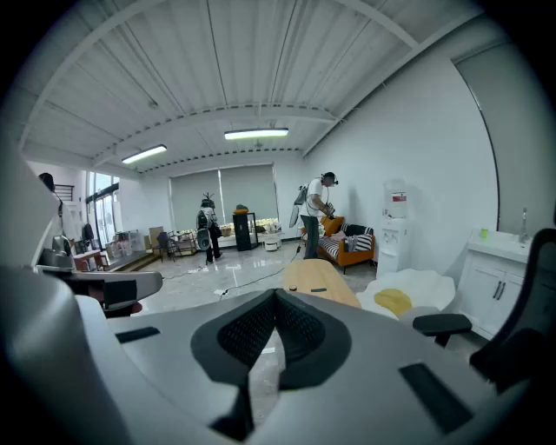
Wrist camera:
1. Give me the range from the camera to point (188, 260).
The range from the camera to point (188, 260) is 2989 mm.
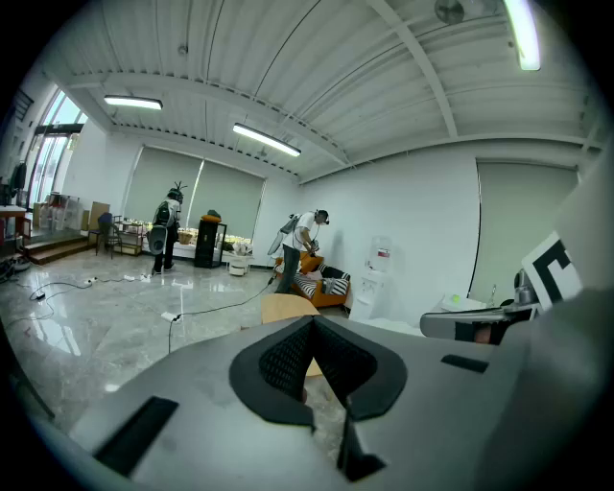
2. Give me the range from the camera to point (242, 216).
The range from the camera to point (242, 216) is 3596 mm.
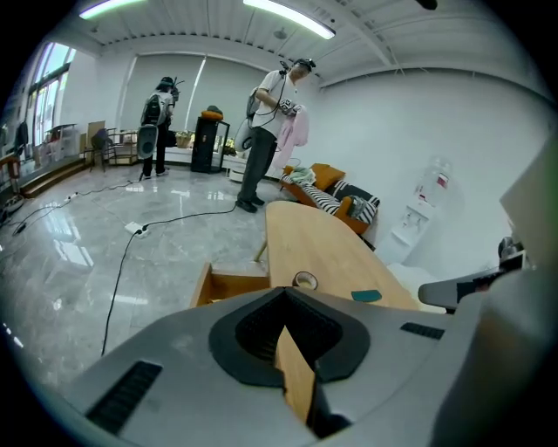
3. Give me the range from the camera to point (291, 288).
The range from the camera to point (291, 288) is 103 mm.
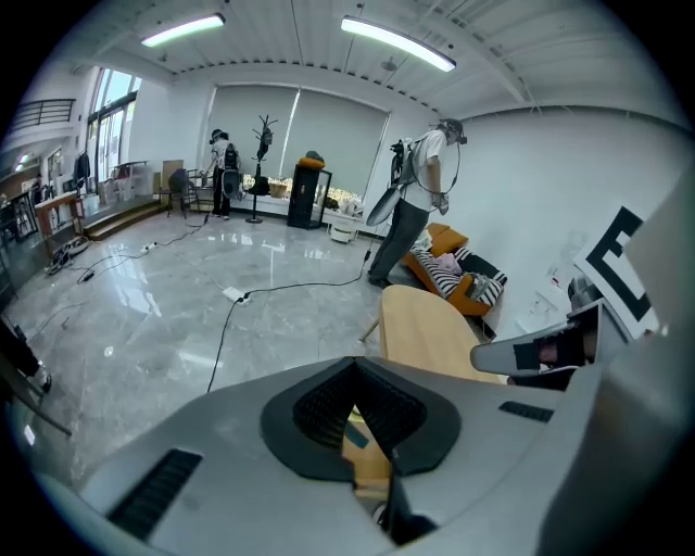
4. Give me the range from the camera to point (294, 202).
The range from the camera to point (294, 202) is 2536 mm.
